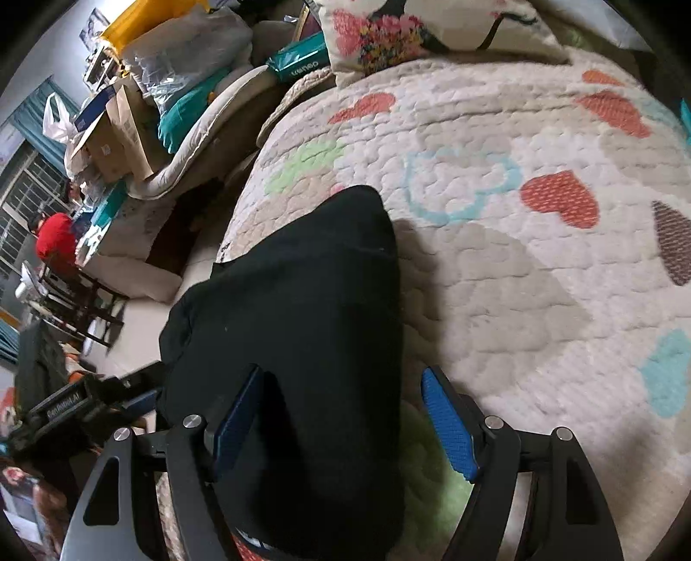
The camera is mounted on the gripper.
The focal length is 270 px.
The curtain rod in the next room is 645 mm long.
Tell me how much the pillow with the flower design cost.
I can't tell what the pillow cost from the photo.

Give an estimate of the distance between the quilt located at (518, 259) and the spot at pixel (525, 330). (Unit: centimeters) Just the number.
4.5

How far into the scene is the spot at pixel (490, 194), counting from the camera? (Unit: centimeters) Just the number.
15.8

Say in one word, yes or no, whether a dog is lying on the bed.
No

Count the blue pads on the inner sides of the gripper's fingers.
There are two blue pads, one on each finger.

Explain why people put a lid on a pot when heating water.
A lid traps heat and steam, so the water boils sooner and uses less energy.

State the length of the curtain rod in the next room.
The curtain rod in the next room is 645 mm long.

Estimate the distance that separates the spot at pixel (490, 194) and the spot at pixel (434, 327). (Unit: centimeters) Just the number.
10.7

